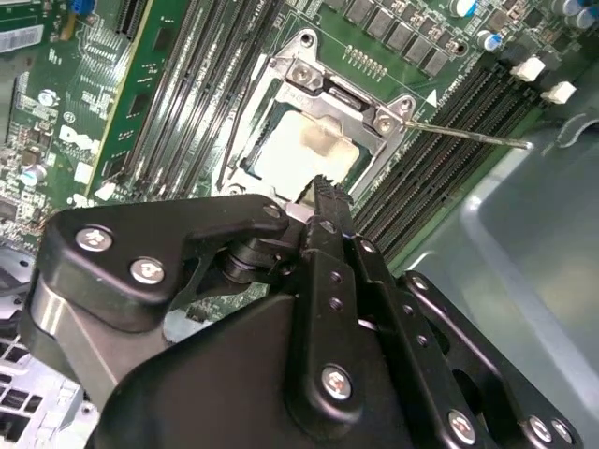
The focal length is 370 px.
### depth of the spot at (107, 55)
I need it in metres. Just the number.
0.164

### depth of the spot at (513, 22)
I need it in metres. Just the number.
0.159

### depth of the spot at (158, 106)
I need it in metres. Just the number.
0.174

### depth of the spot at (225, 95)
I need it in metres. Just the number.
0.173

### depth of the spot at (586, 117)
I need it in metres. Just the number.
0.162

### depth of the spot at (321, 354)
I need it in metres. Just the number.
0.066

